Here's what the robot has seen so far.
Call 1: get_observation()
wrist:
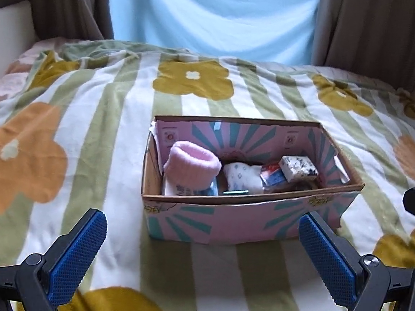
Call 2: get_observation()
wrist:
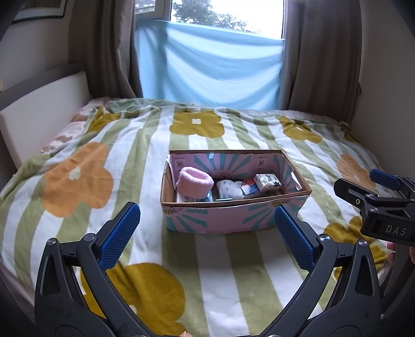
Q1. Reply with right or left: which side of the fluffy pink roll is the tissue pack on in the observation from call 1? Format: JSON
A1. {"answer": "right"}

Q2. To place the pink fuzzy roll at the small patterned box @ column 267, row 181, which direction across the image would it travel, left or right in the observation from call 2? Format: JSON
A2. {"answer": "right"}

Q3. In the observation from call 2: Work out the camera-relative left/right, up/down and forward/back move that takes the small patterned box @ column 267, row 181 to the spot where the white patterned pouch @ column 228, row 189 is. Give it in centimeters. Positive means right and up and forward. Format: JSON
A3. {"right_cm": -10.2, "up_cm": -1.5, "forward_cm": -0.5}

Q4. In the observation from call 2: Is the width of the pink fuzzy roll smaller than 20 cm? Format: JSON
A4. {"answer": true}

